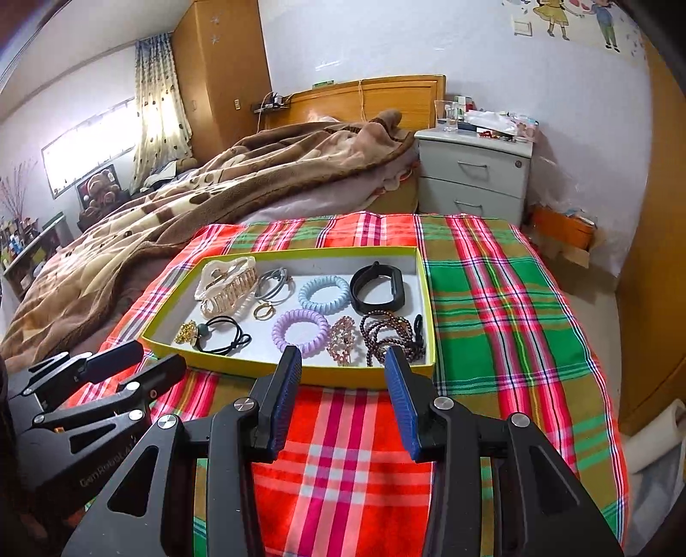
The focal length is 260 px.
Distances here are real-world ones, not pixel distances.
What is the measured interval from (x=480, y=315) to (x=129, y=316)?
1.467 feet

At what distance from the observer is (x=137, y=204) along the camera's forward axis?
1.126 meters

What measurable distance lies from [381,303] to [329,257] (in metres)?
0.082

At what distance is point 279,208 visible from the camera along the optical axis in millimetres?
595

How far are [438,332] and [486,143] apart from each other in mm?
730

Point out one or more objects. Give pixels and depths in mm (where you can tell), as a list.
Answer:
- purple coil band [301, 332]
- white nightstand [472, 180]: 737 mm
- blue coil band [324, 292]
- plaid cloth [506, 309]: 226 mm
- black wristband [377, 288]: 277 mm
- yellow-green tray [240, 369]: 198 mm

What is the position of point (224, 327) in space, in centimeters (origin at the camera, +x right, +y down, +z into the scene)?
(-12.4, 4.2, 25.8)

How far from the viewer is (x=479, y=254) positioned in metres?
0.298

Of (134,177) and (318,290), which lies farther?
(134,177)

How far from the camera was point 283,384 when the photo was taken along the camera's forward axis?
0.299 feet

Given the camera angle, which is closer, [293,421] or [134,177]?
[293,421]

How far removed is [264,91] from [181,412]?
2295 mm

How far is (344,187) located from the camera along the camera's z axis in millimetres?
677

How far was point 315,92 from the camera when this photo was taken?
4.451 ft

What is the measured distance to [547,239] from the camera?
2.635 ft

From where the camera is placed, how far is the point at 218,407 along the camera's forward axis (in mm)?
188

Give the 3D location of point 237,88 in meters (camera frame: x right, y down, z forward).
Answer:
(-0.800, -1.537, 1.488)

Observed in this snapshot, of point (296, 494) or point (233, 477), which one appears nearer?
point (233, 477)
